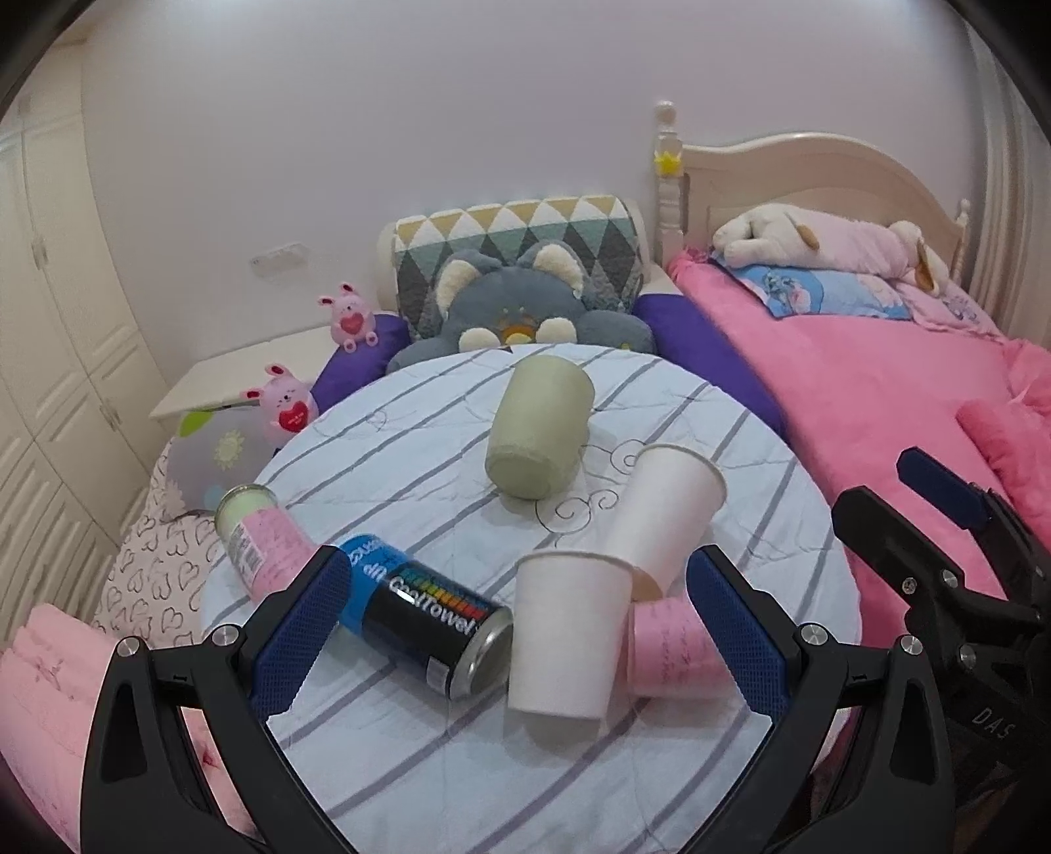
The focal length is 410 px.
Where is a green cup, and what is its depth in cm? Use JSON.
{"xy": [539, 426], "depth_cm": 29.9}
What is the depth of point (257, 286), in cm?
118.6
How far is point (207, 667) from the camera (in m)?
0.05
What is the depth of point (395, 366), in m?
0.88
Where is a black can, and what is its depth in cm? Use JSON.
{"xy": [427, 617], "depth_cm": 19.1}
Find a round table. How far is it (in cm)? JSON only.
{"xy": [406, 755], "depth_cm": 17.5}
